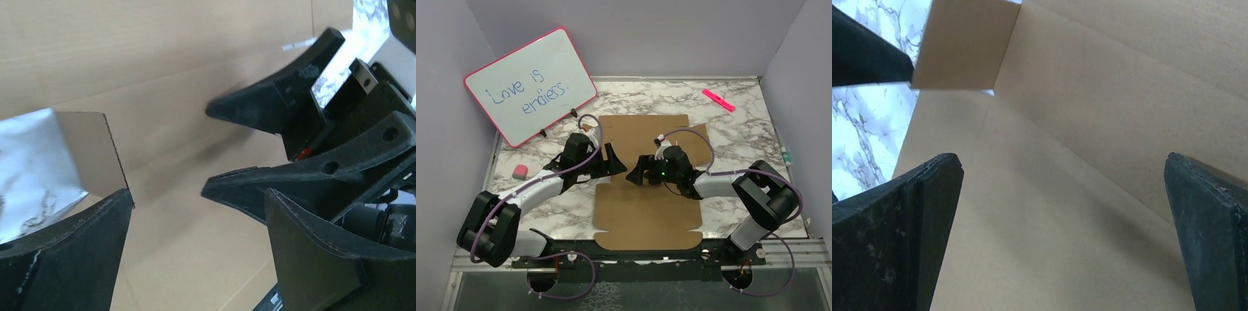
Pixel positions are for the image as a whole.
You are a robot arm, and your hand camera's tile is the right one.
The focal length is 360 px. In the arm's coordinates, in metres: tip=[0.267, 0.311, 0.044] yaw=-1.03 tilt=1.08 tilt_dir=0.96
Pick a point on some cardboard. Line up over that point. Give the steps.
Cardboard: at (1217, 42)
Spot straight below the gripper: (1102, 158)
Gap right in the image: about 0.056 m
Gap up in the image: about 0.047 m
Image right, in the arm's axes = (cos(yaw), sin(yaw)) = (cos(-1.03), sin(-1.03)) = (0.515, -0.857)
Image up, in the arm's axes = (-sin(yaw), cos(yaw)) = (0.857, 0.515)
Move = gap right * image right + gap up * image up = 0.056 * (0.515, -0.857) + 0.047 * (0.857, 0.515) = (0.069, -0.024) m
New position = tip + move = (0.267, 0.311) + (0.069, -0.024) = (0.336, 0.287) m
Length of the move = sqrt(0.069^2 + (-0.024)^2) = 0.073 m
Already lined up (within 0.02 m)? 0.073 >= 0.02, so no
